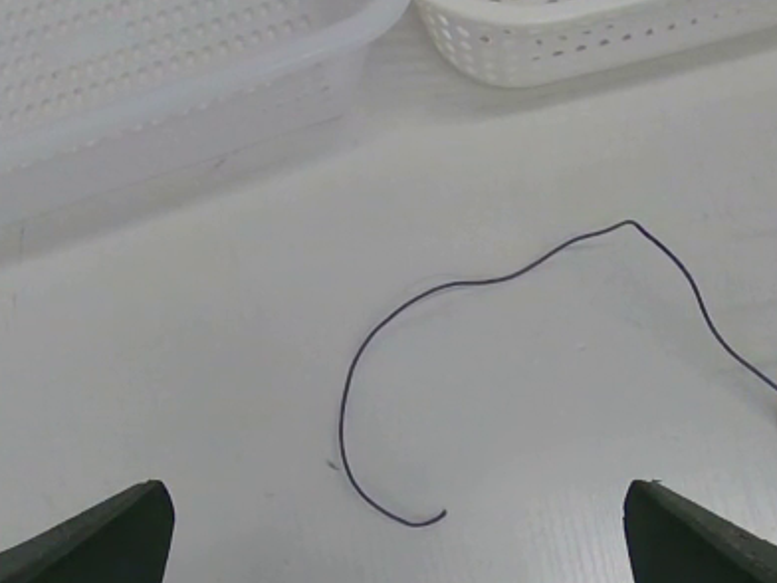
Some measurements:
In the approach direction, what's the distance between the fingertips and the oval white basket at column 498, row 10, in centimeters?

25.9 centimeters

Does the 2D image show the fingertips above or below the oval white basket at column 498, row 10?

below

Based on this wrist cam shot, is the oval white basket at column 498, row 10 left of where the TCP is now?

no

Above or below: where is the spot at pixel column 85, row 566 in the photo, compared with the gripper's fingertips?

below

